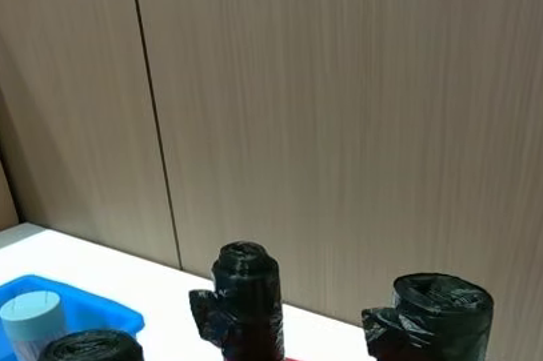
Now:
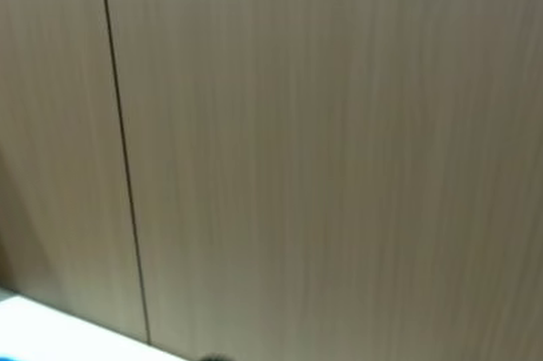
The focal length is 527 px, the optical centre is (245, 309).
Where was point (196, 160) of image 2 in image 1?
[221, 58]
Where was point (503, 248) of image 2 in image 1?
out of view
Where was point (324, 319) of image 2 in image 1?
[362, 224]
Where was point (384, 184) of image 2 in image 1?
[429, 59]
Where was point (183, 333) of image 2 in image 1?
[214, 254]
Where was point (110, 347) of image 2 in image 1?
[140, 272]
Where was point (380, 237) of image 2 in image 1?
[424, 124]
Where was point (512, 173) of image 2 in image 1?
out of view
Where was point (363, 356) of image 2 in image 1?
[405, 262]
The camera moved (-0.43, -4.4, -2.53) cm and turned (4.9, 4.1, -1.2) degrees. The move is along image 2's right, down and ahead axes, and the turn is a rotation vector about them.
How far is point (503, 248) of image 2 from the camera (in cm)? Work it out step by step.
In image 1: out of view, so can't triangulate
Estimated depth ≈ 38.6 cm
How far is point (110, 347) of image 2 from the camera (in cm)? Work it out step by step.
In image 1: (140, 272)
Lens distortion: small
Corrected for the turn = (140, 272) rotated by (-4.9, -4.1, 1.2) degrees = (101, 314)
Parallax in y = 314 − 347 = -33 px
Pixels from centre = 314 − 309 = 5 px
Depth = (focal length × move down − pixels from centre × move ahead) ÷ parallax = (527 × (-4.4) − 5 × (-2.53)) ÷ (-33) = (-2318.8 − (-12.65)) ÷ (-33) = -2306.15 ÷ (-33) = 69.9 cm
